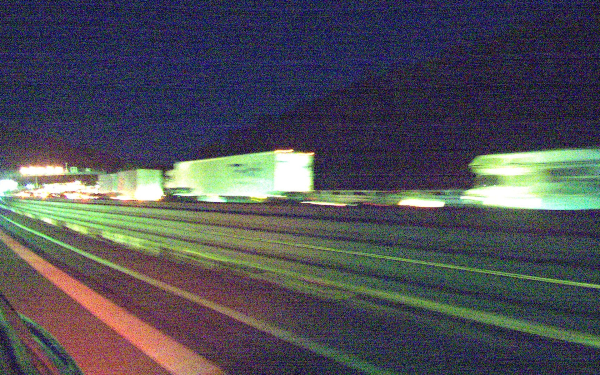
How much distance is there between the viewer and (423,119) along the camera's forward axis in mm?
63664

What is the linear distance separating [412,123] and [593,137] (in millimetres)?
28861

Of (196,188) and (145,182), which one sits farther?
(145,182)

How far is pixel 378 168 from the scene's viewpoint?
227 ft

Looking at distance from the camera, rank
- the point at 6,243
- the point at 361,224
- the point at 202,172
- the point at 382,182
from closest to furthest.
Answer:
the point at 361,224 → the point at 6,243 → the point at 202,172 → the point at 382,182

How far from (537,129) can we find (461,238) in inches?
2872

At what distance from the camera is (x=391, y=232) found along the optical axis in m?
2.82

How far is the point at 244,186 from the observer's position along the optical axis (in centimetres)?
2239

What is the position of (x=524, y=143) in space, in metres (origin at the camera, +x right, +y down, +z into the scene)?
(37.45, -6.79, 50.99)

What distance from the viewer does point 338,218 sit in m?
3.39

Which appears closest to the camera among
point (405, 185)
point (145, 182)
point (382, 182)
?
point (145, 182)

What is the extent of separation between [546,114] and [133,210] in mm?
73639

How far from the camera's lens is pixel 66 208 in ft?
33.5

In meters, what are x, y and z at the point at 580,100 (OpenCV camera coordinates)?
(59.60, -17.52, 65.28)

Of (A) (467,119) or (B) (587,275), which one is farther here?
(A) (467,119)

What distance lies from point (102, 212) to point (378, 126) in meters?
72.4

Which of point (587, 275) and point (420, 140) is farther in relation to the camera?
point (420, 140)

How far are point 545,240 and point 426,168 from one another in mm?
74401

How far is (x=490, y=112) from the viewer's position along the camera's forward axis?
198ft

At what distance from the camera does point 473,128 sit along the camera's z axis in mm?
66576

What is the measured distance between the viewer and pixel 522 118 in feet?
198

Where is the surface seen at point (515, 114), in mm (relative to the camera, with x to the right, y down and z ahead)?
(41754, -13232, 59116)

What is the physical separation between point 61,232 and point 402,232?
11.9 meters
